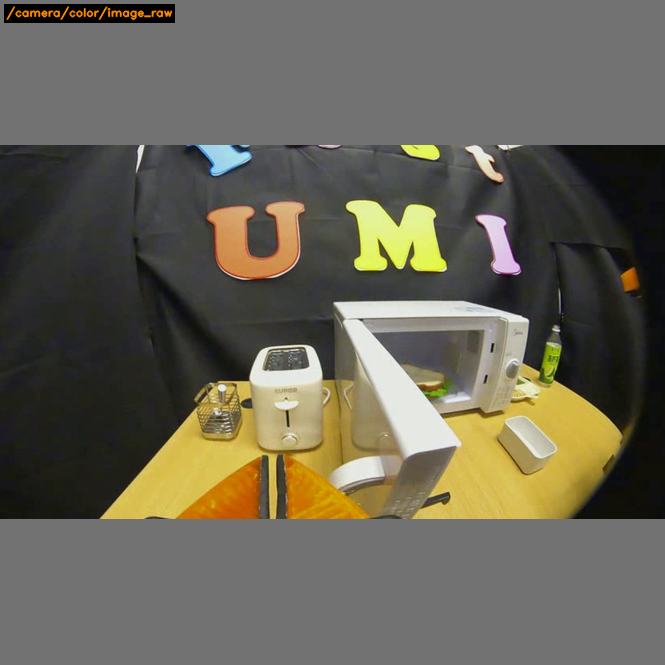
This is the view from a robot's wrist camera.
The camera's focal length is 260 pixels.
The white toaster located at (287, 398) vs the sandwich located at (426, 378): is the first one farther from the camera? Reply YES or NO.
NO
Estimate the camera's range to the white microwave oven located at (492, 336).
46.9 centimeters
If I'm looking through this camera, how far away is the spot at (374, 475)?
12.0 centimeters
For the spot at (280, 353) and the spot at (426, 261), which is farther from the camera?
The spot at (426, 261)
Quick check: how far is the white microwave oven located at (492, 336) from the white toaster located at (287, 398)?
44.2 centimeters
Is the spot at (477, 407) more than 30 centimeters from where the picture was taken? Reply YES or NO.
YES
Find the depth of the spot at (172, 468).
29.6 centimeters
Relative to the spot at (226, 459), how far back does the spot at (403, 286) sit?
50.4 centimeters
